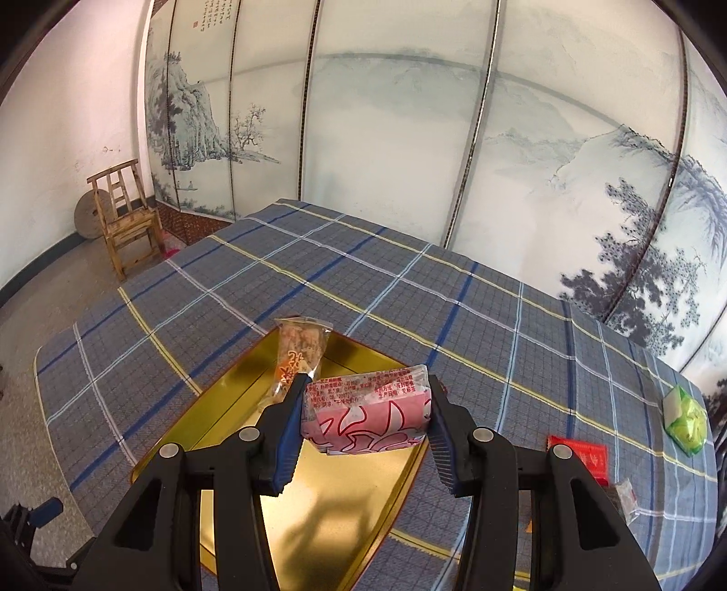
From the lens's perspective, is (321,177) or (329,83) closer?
(329,83)

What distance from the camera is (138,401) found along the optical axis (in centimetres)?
21.8

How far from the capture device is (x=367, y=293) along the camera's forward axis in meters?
0.413

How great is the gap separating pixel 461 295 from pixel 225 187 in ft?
3.924

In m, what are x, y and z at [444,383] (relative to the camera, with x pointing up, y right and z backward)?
(-0.086, 0.091, -0.303)

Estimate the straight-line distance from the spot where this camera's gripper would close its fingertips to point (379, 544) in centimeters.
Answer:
11.6

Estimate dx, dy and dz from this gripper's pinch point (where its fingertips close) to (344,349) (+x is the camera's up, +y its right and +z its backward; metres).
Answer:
(-0.005, -0.022, -0.153)

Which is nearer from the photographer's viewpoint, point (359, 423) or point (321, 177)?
point (359, 423)

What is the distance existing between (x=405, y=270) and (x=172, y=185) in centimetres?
158.8

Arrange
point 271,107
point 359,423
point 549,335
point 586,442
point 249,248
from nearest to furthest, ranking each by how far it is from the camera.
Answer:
point 359,423
point 586,442
point 549,335
point 249,248
point 271,107

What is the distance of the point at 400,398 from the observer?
0.096 m

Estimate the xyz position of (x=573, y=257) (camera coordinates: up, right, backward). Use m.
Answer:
(0.125, 0.509, -0.536)

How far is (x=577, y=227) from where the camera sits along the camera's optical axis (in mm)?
495

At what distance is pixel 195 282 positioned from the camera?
0.384 meters

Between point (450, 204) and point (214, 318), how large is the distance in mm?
588

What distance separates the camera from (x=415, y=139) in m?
0.594

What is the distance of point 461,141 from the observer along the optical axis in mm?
543

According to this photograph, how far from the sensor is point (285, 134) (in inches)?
30.21

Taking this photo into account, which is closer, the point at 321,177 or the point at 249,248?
the point at 249,248

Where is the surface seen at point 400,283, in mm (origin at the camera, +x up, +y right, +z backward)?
(39, 57, -442)

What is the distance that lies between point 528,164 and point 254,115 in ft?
3.031

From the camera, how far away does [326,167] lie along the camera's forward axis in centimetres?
75.8

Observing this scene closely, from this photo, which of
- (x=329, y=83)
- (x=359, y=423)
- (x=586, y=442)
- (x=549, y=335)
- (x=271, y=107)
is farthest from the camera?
(x=271, y=107)

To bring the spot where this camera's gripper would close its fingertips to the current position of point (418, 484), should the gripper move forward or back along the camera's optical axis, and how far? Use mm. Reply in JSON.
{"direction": "forward", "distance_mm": 83}

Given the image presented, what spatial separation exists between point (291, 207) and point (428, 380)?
63.7 cm

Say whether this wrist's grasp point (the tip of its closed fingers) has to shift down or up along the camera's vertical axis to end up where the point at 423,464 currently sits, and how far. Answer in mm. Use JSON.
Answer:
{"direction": "down", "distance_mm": 109}

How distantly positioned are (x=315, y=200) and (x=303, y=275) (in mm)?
514
